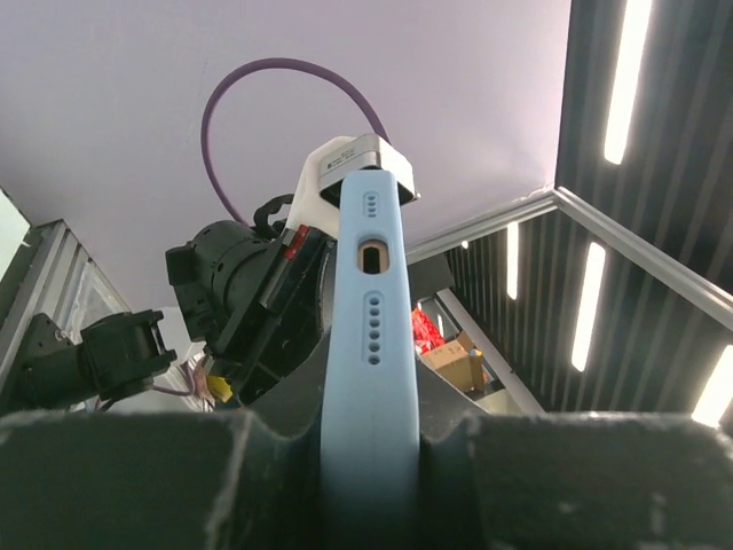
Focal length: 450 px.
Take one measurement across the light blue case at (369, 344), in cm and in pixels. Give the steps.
Actual size: about 1.4 cm
Edges: (330, 343), (413, 346)
Apparent size = sqrt((413 - 330)^2 + (346 - 343)^2) = 83 px
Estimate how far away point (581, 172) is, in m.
2.931
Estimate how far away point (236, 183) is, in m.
0.770
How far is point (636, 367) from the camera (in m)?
3.106
